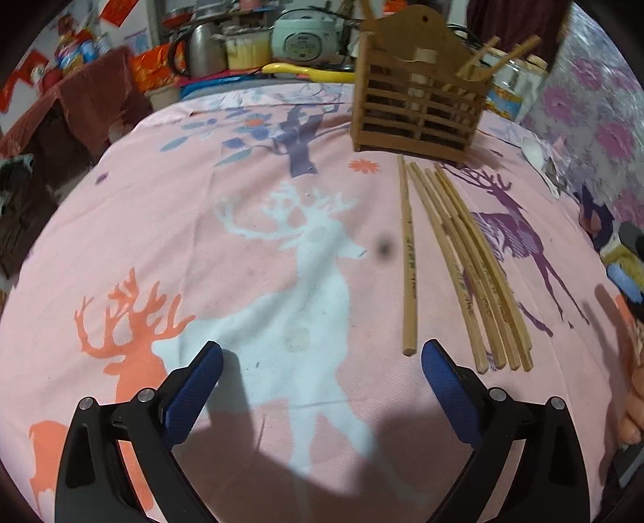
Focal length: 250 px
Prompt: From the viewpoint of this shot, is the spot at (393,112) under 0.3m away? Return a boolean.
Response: True

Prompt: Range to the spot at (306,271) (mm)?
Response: Around 147mm.

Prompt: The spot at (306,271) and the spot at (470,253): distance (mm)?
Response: Around 127mm.

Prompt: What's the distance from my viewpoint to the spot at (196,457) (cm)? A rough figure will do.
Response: Around 8cm.

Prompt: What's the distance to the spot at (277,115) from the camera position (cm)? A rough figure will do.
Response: Around 29cm.

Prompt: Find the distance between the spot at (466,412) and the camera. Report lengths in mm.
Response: Around 65mm.

